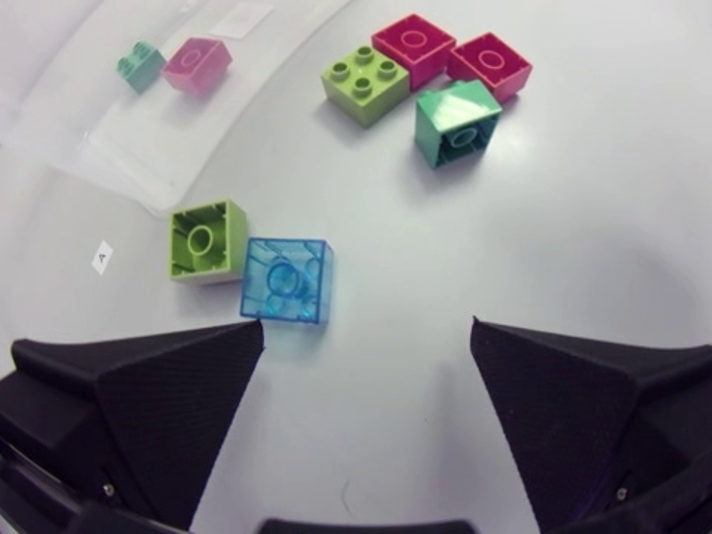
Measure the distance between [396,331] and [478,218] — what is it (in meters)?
0.06

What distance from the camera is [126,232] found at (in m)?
0.17

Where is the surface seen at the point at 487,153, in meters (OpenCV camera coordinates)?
(0.063, -0.054, 0.147)

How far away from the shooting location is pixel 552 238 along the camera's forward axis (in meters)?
0.14

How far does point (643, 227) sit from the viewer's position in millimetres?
129

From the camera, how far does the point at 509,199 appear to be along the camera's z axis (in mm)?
141

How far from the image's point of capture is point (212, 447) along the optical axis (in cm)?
7.4

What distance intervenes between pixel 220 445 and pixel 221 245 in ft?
0.28

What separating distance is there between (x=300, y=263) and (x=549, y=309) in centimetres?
10.8

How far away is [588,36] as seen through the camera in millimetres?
154

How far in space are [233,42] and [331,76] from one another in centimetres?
10.6

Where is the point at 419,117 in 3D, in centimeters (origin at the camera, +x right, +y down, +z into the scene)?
(2.6, -6.2, 13.0)

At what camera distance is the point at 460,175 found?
0.480 feet

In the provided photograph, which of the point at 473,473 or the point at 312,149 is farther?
the point at 312,149

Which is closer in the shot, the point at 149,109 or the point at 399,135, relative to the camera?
the point at 399,135

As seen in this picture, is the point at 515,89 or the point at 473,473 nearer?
the point at 473,473

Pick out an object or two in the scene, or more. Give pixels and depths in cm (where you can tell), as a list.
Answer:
- container [85,119]
- green brick [457,122]: 11.8 cm
- pink brick [198,64]: 15.4 cm
- clear blue brick [288,279]
- small teal brick [137,64]: 16.7 cm
- four-stud lime brick [373,80]: 13.7 cm

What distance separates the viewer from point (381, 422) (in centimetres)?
13.1
